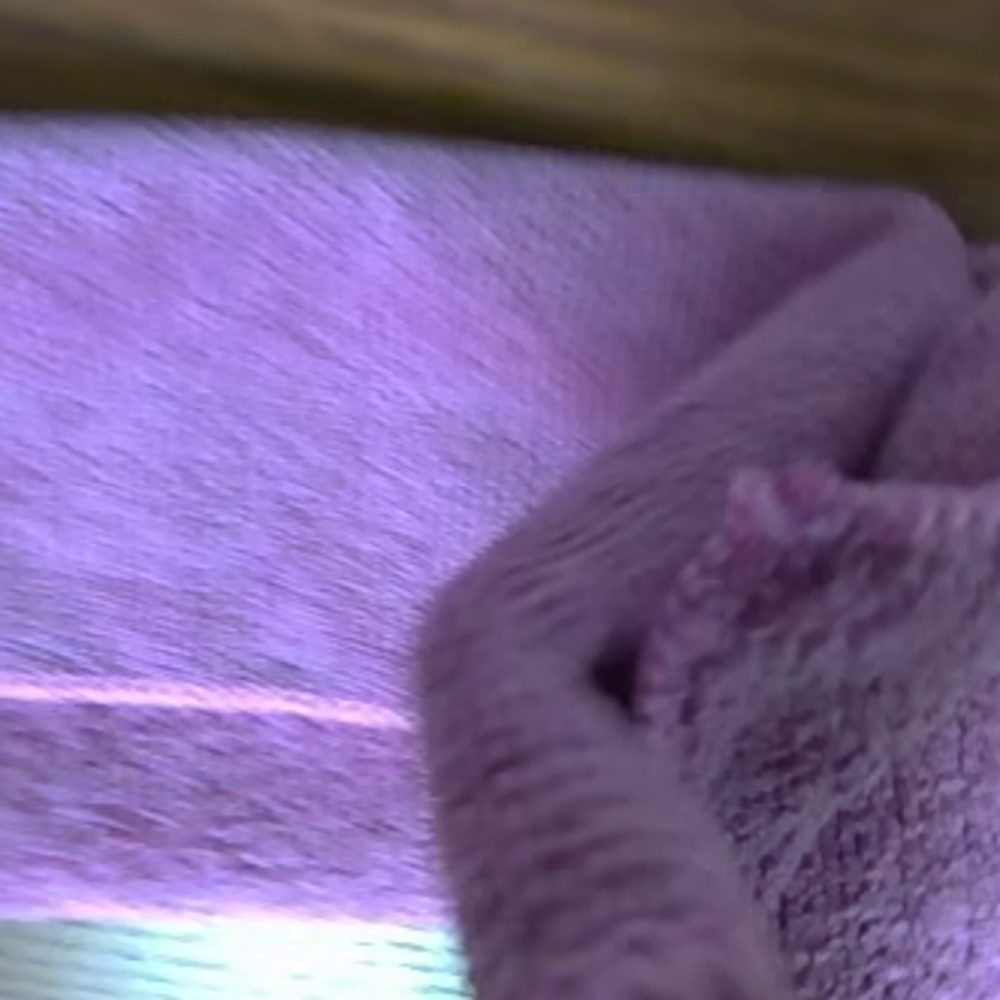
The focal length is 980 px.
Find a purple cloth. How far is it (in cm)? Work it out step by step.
Position in the image: (149, 391)
Edge pixels: (337, 918), (394, 141)
Size in the image = √((394 - 337)² + (918 - 141)²) = 779 px
Physical size ≈ 11.2 cm
Distance from the camera = focal length × physical size / size in the image = 980 × 11.2 / 779 = 14.1 cm
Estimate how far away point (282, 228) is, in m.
0.126
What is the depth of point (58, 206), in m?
0.126
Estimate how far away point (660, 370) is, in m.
0.130
